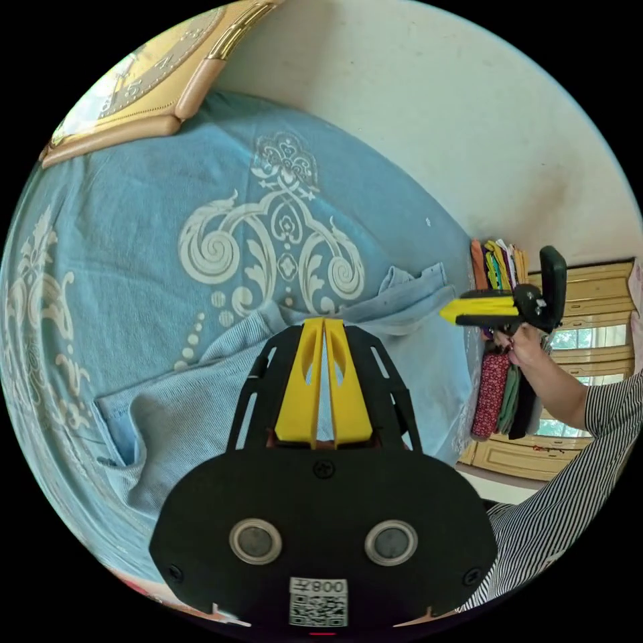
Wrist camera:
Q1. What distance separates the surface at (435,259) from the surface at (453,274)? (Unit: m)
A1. around 0.183 m

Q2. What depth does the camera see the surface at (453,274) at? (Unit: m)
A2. around 0.670 m

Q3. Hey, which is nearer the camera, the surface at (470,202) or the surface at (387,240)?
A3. the surface at (387,240)

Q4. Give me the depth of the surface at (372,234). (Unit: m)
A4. around 0.406 m

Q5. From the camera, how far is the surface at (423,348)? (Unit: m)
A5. around 0.459 m

